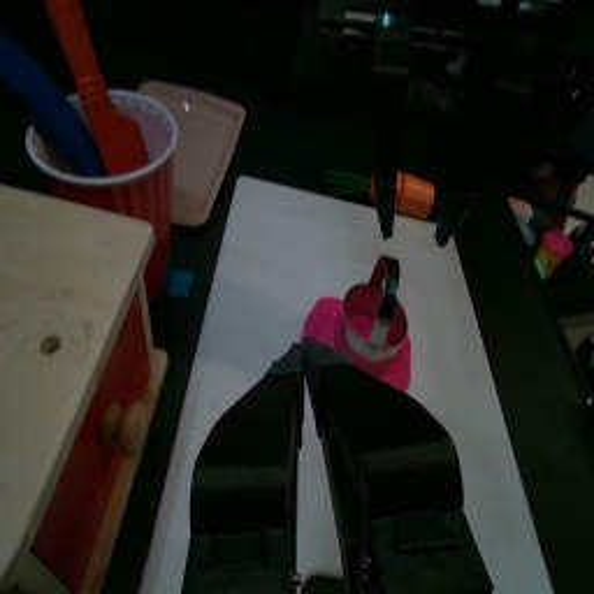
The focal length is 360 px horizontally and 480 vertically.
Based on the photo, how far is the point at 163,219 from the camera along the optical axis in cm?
28.3

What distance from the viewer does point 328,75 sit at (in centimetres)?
56.2

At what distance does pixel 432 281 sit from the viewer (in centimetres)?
39.6

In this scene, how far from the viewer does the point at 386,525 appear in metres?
0.070

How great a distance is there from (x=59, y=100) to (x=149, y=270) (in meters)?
0.108

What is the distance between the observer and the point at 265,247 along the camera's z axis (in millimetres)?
380

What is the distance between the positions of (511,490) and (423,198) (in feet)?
0.838

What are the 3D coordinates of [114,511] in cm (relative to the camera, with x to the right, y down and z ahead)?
(-11.1, 9.8, 22.1)

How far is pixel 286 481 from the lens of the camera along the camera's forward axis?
0.071 meters

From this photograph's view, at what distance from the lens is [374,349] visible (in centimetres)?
28.1

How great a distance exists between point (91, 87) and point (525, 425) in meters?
0.413

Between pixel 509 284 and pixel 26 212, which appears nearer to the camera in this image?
pixel 26 212

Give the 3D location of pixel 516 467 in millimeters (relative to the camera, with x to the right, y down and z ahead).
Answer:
(180, 104, 295)

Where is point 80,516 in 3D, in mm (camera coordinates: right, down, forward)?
(-112, 85, 186)

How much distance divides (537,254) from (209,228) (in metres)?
0.625

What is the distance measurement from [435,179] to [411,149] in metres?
0.059

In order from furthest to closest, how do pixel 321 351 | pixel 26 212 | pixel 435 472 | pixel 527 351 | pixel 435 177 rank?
pixel 435 177 → pixel 527 351 → pixel 26 212 → pixel 321 351 → pixel 435 472

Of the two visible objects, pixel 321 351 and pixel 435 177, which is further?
pixel 435 177

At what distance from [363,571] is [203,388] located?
22.1 centimetres

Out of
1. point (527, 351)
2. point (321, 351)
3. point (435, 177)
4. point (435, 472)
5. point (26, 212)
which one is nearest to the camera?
point (435, 472)

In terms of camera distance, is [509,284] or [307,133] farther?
[307,133]

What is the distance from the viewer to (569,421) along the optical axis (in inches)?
12.95

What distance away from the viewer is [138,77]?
523 millimetres
